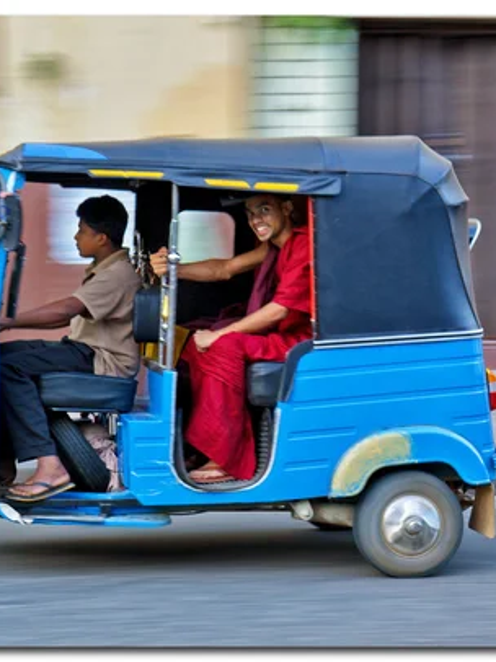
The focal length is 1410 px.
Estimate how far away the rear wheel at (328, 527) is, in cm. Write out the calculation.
Opposite edges: (310, 524), (351, 529)
Physical size ≈ 20.9 cm
Size in the image = √((351 - 310)² + (529 - 524)²) = 41 px
Distance from the camera = focal length · physical size / size in the image = 1410 · 20.9 / 41 = 718.8 cm
